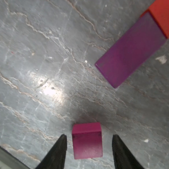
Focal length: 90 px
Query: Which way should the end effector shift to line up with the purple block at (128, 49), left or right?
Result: right
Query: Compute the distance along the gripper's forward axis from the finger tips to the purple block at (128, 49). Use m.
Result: 0.023 m
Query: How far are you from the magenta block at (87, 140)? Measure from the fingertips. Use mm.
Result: 5 mm
